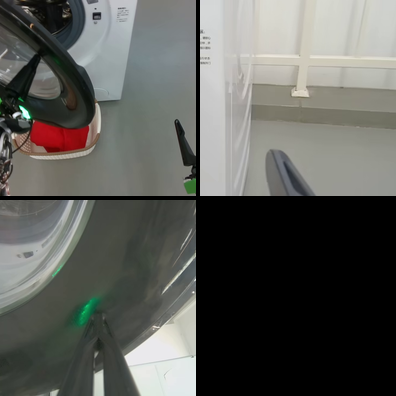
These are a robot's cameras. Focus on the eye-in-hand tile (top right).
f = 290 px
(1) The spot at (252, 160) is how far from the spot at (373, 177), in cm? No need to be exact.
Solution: Somewhere around 39 centimeters.
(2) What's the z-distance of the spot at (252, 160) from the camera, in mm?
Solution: The depth is 1026 millimeters.
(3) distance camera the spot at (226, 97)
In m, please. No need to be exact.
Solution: I'd say 0.43 meters.
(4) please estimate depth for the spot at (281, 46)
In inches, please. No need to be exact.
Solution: The camera is 56 inches from the spot at (281, 46).
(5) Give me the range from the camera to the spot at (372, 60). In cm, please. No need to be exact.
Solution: About 143 centimeters from the camera.
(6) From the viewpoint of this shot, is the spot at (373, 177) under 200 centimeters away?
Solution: yes
